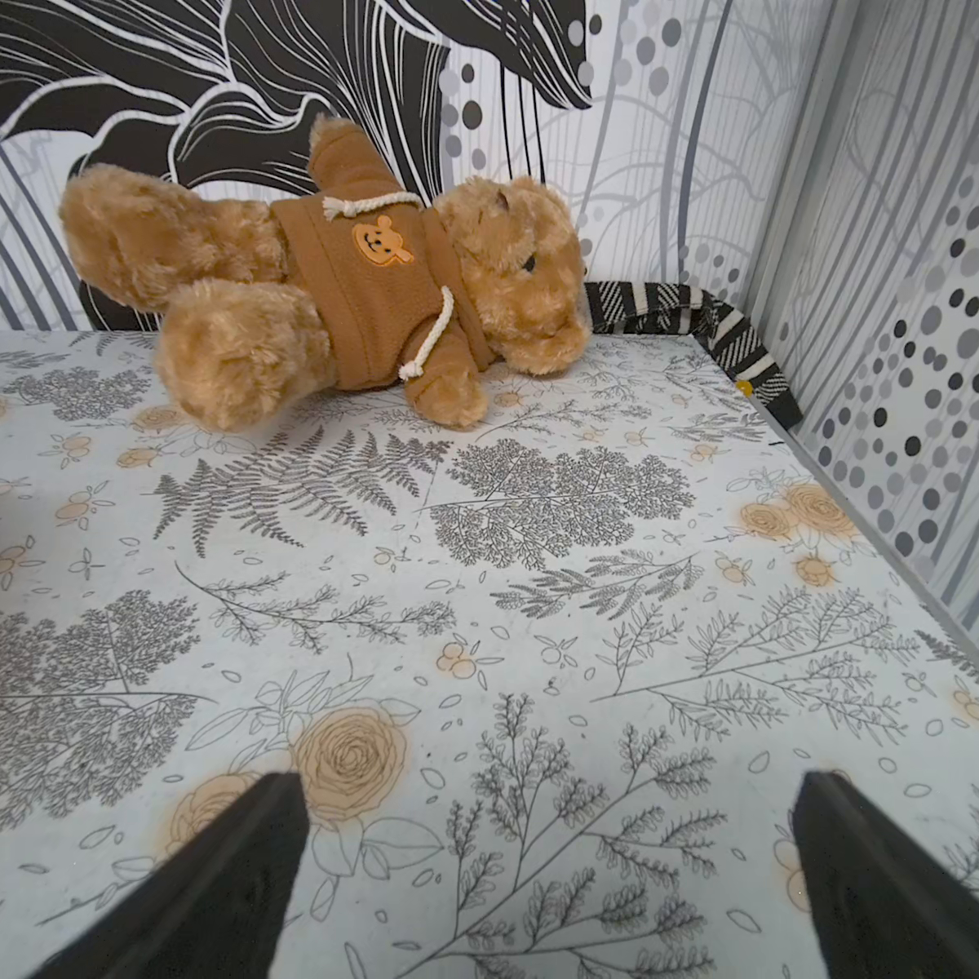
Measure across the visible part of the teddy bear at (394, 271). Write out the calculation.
Actual size ≈ 28.9 cm
Opposite edges: (80, 275), (582, 270)
Apparent size = √((582 - 80)² + (275 - 270)²) = 502 px
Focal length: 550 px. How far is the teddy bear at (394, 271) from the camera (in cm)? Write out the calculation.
Distance = focal length × actual size / apparent size = 550 × 28.9 / 502 = 31.7 cm
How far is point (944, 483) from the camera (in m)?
0.35
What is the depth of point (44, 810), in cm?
17.5
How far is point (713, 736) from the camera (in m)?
0.21
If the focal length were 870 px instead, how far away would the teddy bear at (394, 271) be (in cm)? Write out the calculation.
Distance = focal length × actual size / apparent size = 870 × 28.9 / 502 = 50.1 cm
